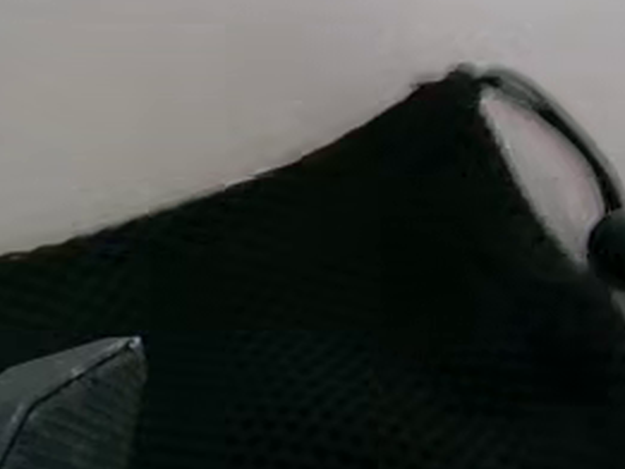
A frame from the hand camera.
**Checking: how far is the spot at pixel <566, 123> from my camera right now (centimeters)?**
20.7cm

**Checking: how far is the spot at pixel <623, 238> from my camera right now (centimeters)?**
18.3cm

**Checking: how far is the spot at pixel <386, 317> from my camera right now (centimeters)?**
16.2cm

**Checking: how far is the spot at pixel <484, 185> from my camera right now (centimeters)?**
17.5cm

